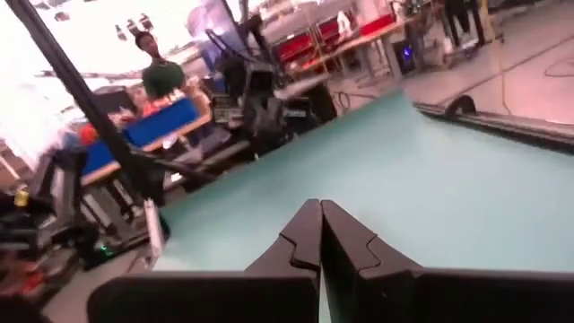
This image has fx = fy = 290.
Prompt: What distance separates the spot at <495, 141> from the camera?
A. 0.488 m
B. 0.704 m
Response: A. 0.488 m

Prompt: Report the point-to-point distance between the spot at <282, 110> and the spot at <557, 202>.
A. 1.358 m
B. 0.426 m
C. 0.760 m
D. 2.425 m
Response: B. 0.426 m

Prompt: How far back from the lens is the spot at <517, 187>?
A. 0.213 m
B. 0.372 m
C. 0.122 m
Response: B. 0.372 m

